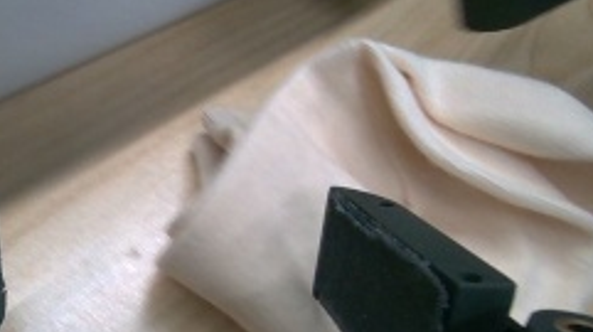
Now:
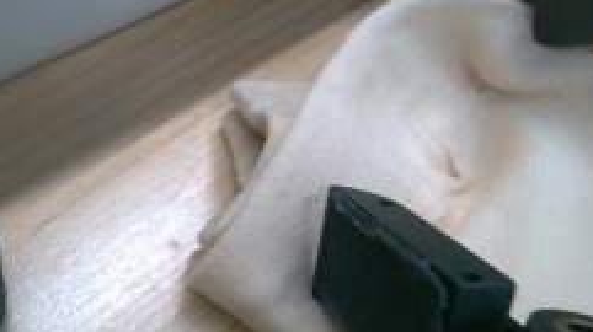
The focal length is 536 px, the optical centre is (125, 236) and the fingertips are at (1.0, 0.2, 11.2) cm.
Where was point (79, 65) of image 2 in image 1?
[57, 90]
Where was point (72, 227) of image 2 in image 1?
[46, 238]
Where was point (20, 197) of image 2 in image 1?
[0, 210]
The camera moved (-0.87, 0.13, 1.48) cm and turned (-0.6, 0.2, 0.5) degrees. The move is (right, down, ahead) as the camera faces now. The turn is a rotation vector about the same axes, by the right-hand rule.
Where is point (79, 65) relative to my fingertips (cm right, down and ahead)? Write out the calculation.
In image 1: (57, 90)
Lens distortion: small
Without the rotation = (57, 90) rotated by (0.6, -0.2, -0.5) degrees = (54, 84)
Parallax in x = 54 - 79 = -25 px
Pixels from centre = 54 - 125 = -71 px
Depth = (focal length * move right - pixels from centre * move ahead) / parallax = (536 * (-0.87) - (-71) * 1.48) / (-25) = (-466.32 - (-105.08)) / (-25) = -361.24 / (-25) = 14.4 cm
Right of the camera = (x - centre x) * depth / focal length = (79 - 125) * 14.4 / 536 = -1.2 cm
Down from the camera = (y - centre y) * depth / focal length = (65 - 236) * 14.4 / 536 = -4.6 cm
Offset = (right, down, depth) - fingertips = (-1.2, -4.6, 14.4) - (1.0, 0.2, 11.2) = (-2.2, -4.8, 3.2) cm
If I closed now, would that point be between the fingertips? no
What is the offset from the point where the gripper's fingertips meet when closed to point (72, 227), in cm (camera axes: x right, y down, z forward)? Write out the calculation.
In image 1: (46, 238)
Lens distortion: small
Without the rotation = (46, 238) rotated by (0.6, -0.2, -0.5) degrees = (44, 233)
Parallax in x = 44 - 72 = -28 px
Pixels from centre = 44 - 125 = -81 px
Depth = (focal length * move right - pixels from centre * move ahead) / parallax = (536 * (-0.87) - (-81) * 1.48) / (-28) = (-466.32 - (-119.88)) / (-28) = -346.44 / (-28) = 12.4 cm
Right of the camera = (x - centre x) * depth / focal length = (72 - 125) * 12.4 / 536 = -1.2 cm
Down from the camera = (y - centre y) * depth / focal length = (227 - 236) * 12.4 / 536 = -0.2 cm
Offset = (right, down, depth) - fingertips = (-1.2, -0.2, 12.4) - (1.0, 0.2, 11.2) = (-2.2, -0.4, 1.2) cm
If I closed now, would that point be between the fingertips? maybe
